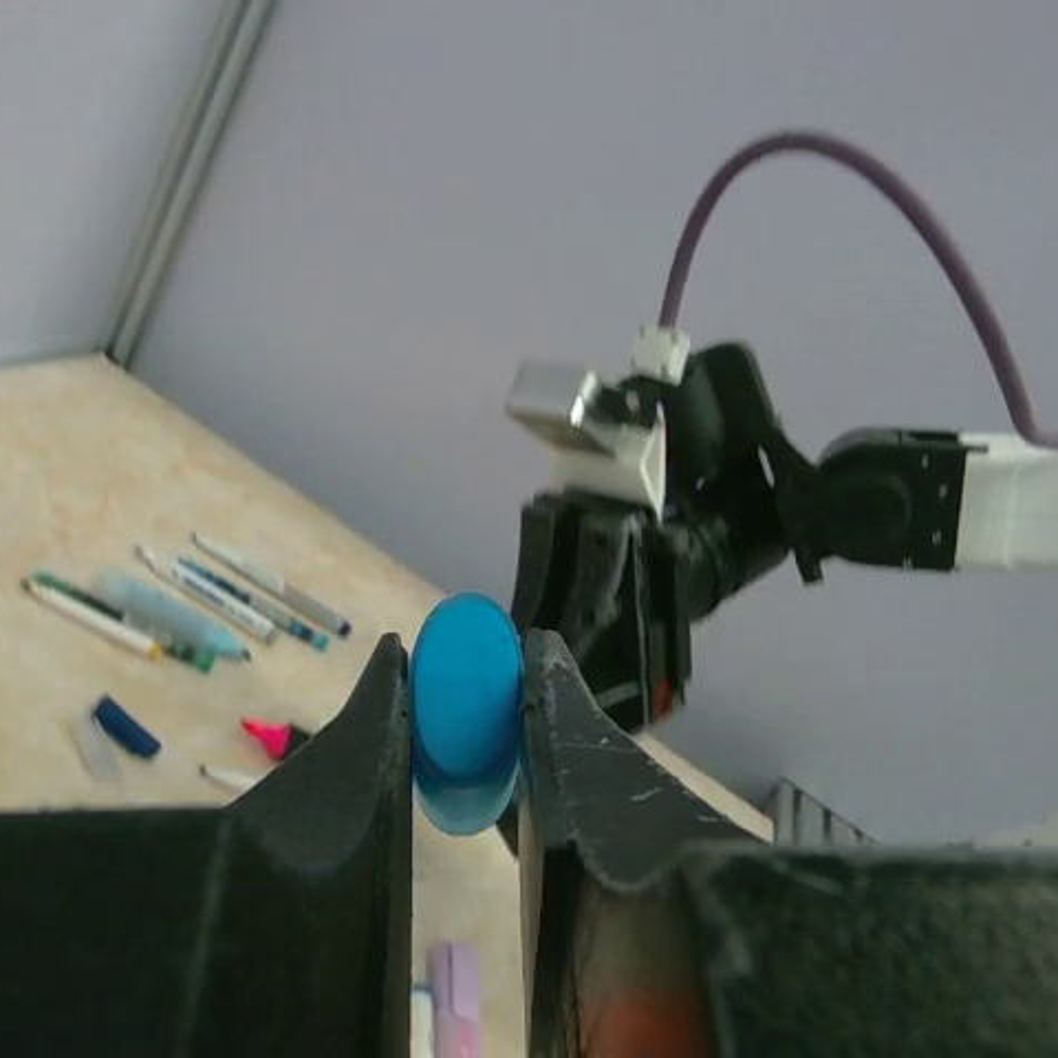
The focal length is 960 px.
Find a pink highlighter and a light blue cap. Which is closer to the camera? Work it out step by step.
Pink highlighter: pixel (450, 957), depth ≈ 46.4 cm
Light blue cap: pixel (463, 660), depth ≈ 12.2 cm
Depths: 12.2 < 46.4
Closer: light blue cap
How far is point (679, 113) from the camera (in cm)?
71.9
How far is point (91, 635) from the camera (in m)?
0.55
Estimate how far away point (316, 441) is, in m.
0.88
